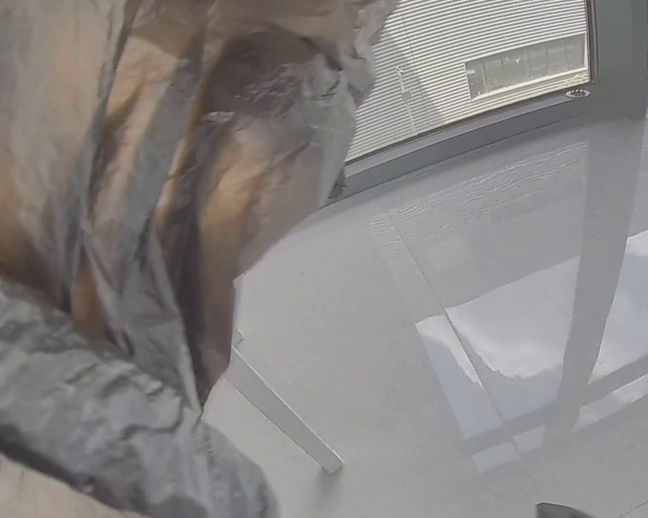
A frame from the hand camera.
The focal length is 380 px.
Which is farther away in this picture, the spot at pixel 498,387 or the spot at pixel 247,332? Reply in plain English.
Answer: Out of the spot at pixel 498,387 and the spot at pixel 247,332, the one further from the camera is the spot at pixel 247,332.
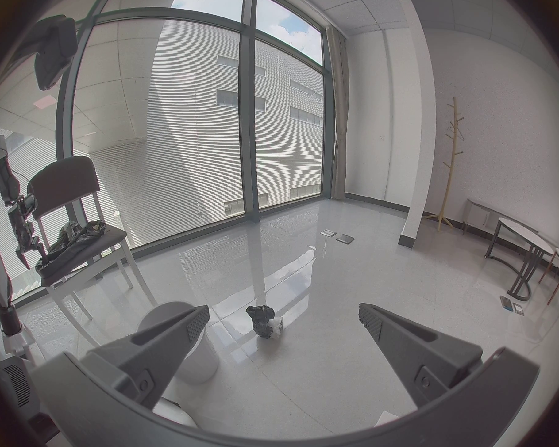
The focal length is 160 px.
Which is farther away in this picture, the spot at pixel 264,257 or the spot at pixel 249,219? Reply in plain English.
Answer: Out of the spot at pixel 264,257 and the spot at pixel 249,219, the one further from the camera is the spot at pixel 249,219.
